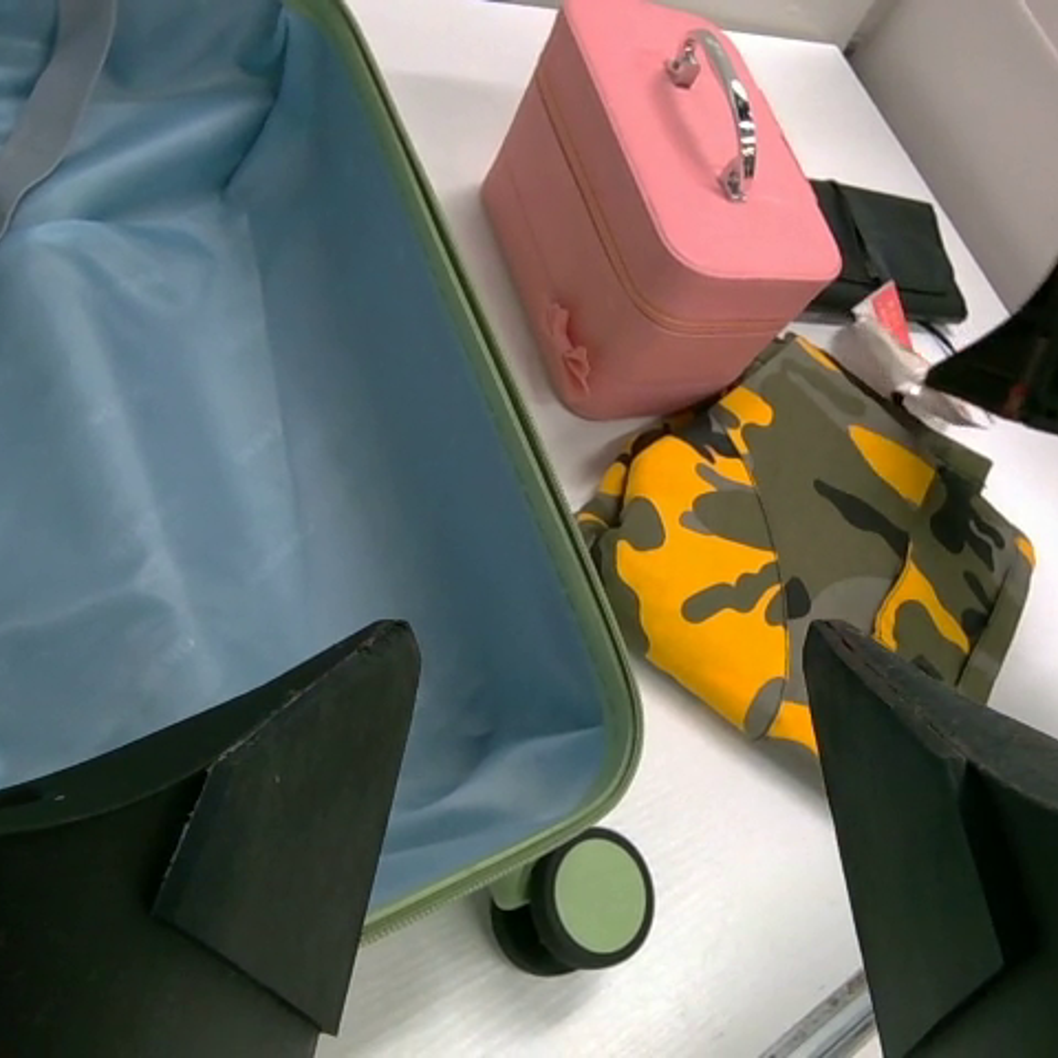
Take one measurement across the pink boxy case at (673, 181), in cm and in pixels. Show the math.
Physical span ≈ 17.6 cm
Edge pixels: (506, 256), (780, 135)
Span in the image = √((780 - 506)² + (256 - 135)²) = 300 px
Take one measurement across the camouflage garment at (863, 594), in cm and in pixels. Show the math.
Physical span ≈ 27.1 cm
Edge pixels: (634, 442), (992, 680)
Span in the image = √((992 - 634)² + (680 - 442)²) = 430 px
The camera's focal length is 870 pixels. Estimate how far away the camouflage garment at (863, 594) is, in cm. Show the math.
Distance = focal length · physical span / span in the image = 870 · 27.1 / 430 = 54.8 cm
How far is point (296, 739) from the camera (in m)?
0.099
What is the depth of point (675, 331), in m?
0.445
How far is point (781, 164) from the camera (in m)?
0.476
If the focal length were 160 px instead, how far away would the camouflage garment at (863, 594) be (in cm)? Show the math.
Distance = focal length · physical span / span in the image = 160 · 27.1 / 430 = 10.1 cm
